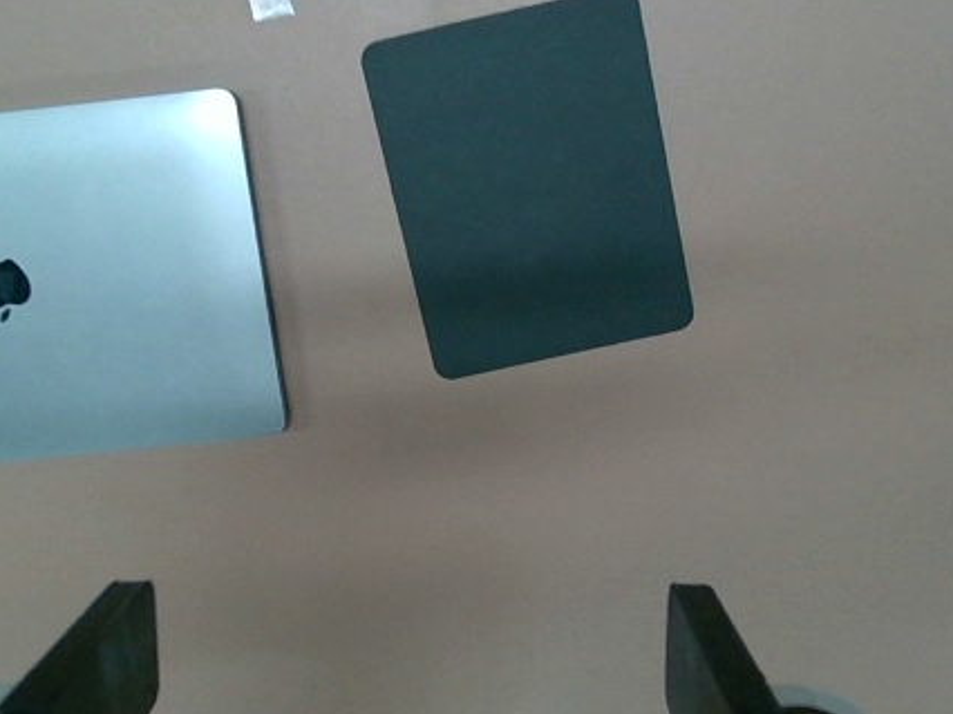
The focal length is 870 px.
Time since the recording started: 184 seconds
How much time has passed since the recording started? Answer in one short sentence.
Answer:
184 seconds have passed since the recording started.
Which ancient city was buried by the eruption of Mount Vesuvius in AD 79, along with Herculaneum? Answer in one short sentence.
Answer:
The city of Pompeii was buried by that eruption.
fingertips to the laptop @ (14, 283) under 1 m?
Answer:
Yes.
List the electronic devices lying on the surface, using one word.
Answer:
Laptop
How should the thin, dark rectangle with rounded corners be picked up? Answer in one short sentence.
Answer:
Lift one edge gently and pinch it there, since it lies flat on the surface.
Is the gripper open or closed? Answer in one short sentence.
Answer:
The gripper is open, with its two fingers spread wide apart.
